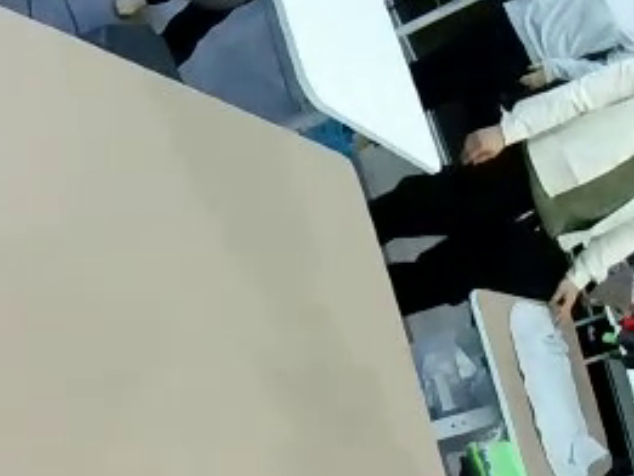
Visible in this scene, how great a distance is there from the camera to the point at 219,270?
0.843 meters

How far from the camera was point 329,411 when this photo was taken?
94.5 centimetres

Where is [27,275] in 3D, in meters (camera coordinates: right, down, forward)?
(-0.206, 0.027, 0.606)

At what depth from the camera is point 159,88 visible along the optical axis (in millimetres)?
863

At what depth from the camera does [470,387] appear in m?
2.187

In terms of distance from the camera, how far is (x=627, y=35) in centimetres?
303.6

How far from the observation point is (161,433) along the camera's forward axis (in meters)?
0.682

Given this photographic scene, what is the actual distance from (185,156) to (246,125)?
171mm

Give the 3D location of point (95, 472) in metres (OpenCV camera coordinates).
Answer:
(-0.155, 0.167, 0.597)

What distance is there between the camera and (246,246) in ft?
2.990

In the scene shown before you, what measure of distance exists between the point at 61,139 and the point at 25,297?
0.157 m

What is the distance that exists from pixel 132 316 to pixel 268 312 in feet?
0.732

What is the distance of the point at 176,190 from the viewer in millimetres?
826

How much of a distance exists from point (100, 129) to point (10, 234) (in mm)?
172

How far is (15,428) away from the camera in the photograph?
1.789 feet

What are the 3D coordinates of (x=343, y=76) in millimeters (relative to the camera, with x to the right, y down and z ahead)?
(46, -265, 1433)

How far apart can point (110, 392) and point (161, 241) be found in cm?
17.4
